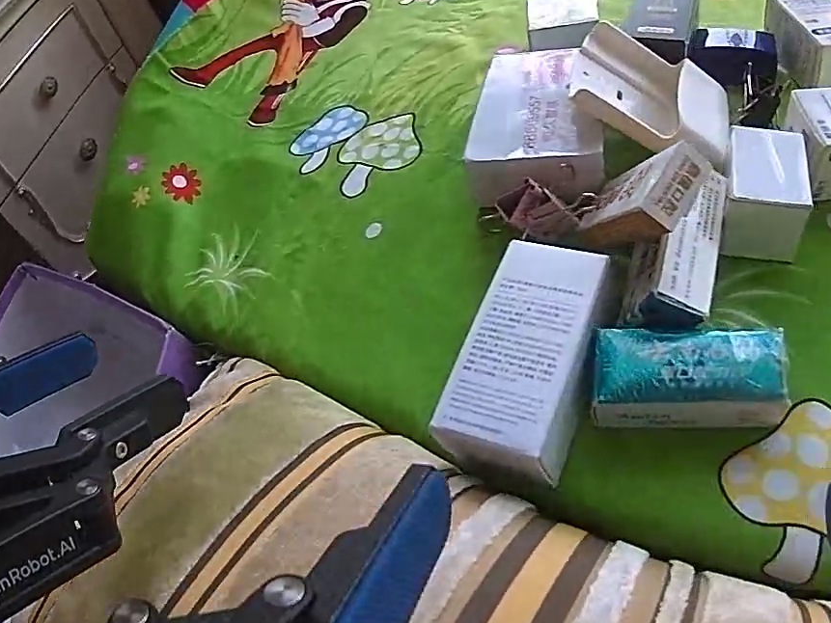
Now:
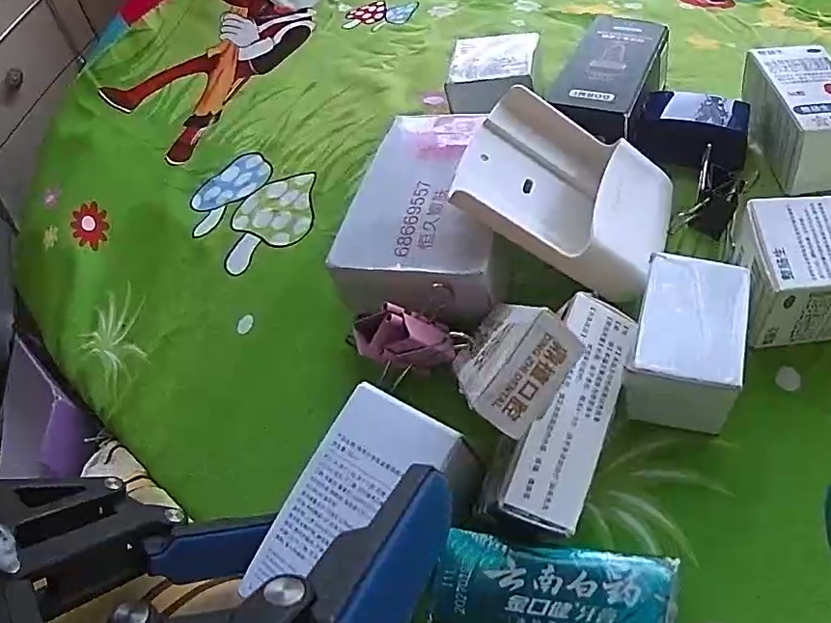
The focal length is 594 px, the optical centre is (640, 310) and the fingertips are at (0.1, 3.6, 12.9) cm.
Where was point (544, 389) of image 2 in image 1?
[687, 195]
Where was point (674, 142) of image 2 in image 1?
[719, 64]
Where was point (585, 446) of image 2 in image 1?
[706, 256]
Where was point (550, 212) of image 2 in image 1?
[640, 112]
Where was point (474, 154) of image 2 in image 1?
[578, 71]
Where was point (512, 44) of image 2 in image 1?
out of view
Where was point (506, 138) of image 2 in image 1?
[597, 61]
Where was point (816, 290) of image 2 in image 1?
out of view
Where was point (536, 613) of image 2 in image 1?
[683, 377]
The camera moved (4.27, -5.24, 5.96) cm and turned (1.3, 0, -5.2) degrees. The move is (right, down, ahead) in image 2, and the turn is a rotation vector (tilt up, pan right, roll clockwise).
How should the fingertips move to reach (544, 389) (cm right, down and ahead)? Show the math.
In image 1: (687, 195)
Lens distortion: small
Without the rotation = (687, 195) rotated by (-1.3, 0, 5.2) degrees = (696, 214)
Shift in y = 214 − 389 = -175 px
Pixels from centre = 214 − 310 = -96 px
Depth = (focal length × move down − pixels from centre × move ahead) / shift = (594 × (-5.24) − (-96) × 5.96) / (-175) = (-3112.56 − (-572.16)) / (-175) = -2540.4 / (-175) = 14.5 cm
Right of the camera = (x − centre x) × depth / focal length = (544 − 640) × 14.5 / 594 = -2.3 cm
Down from the camera = (y − centre y) × depth / focal length = (389 − 310) × 14.5 / 594 = 1.9 cm
Offset = (right, down, depth) − fingertips = (-2.3, 1.9, 14.5) − (0.1, 3.6, 12.9) = (-2.4, -1.7, 1.6) cm
Between the fingers? no
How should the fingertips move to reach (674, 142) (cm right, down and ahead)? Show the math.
In image 1: (719, 64)
Lens distortion: too large to triangulate
Depth ≈ 26.1 cm
Right of the camera ≈ 1.5 cm
Down from the camera ≈ -7.6 cm
Offset = (right, down, depth) − fingertips = (1.5, -7.6, 26.1) − (0.1, 3.6, 12.9) = (1.4, -11.2, 13.2) cm
Between the fingers? no
